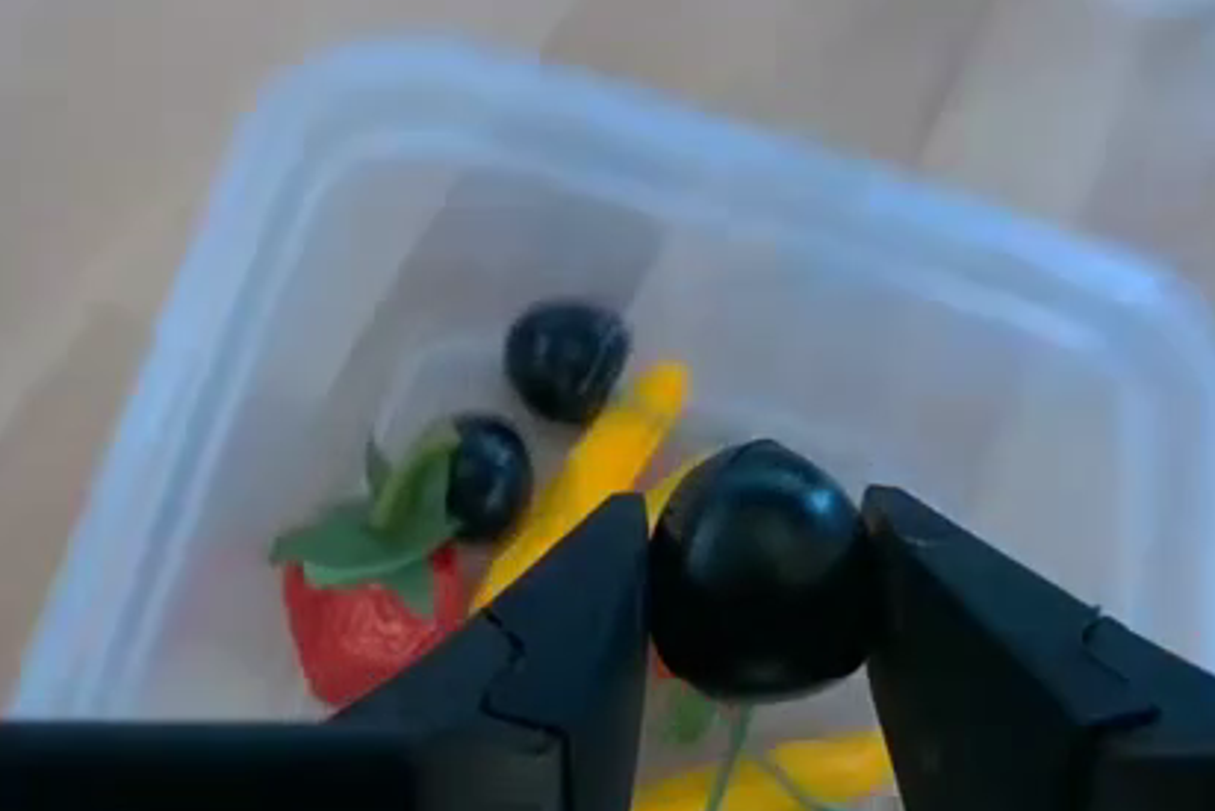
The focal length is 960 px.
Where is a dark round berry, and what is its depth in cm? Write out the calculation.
Location: (759, 564)
Edges: (760, 440), (760, 700)
Size in pixels = 700 - 440 = 260 px
True size ~ 2.5 cm
Depth = focal length * true size / size in pixels = 960 * 2.5 / 260 = 9.2 cm
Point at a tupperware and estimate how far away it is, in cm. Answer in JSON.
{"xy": [278, 213], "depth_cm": 19.4}
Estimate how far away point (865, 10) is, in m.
0.239
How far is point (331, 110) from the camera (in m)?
0.202
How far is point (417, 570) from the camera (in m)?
0.158
